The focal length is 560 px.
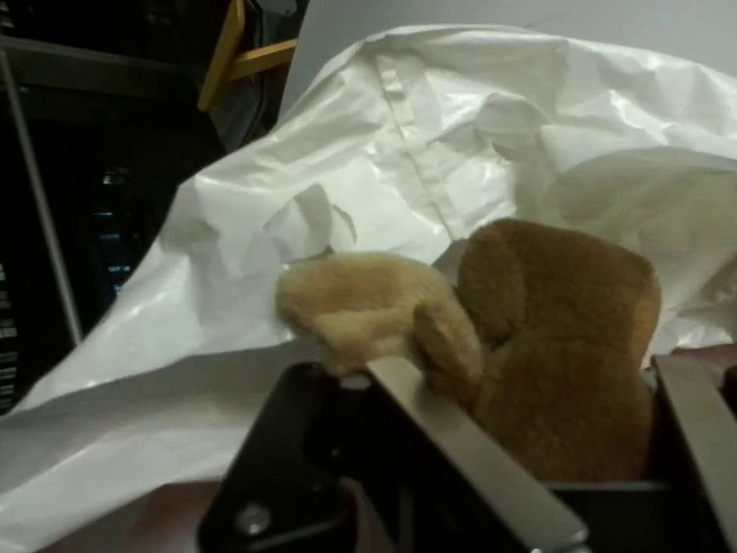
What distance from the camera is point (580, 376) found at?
0.107 meters

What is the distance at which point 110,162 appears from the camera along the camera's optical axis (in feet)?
8.263

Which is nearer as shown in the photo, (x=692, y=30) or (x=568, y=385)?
(x=568, y=385)

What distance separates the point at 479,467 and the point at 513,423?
2.9cm

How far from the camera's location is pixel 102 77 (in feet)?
7.663

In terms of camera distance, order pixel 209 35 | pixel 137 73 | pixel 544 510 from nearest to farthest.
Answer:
pixel 544 510
pixel 209 35
pixel 137 73

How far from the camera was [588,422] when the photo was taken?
0.336ft

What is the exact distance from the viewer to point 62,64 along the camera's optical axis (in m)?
2.224

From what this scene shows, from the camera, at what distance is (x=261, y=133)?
186.8 centimetres

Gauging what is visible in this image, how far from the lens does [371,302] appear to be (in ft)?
0.437

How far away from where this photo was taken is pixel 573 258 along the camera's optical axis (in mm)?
120

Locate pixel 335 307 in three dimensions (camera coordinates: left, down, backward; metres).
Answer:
(0.008, 0.007, -0.133)

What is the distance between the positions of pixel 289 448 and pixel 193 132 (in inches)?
104.14

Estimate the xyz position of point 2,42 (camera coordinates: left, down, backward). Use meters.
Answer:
(1.273, -0.818, -2.097)

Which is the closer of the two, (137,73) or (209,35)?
(209,35)

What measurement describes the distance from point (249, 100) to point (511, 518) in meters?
1.825

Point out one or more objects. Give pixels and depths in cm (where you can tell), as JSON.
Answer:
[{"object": "brown plush toy", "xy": [560, 308], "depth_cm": 11.6}, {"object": "white plastic bag", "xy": [454, 100]}]

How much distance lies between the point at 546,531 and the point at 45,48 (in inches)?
101.20
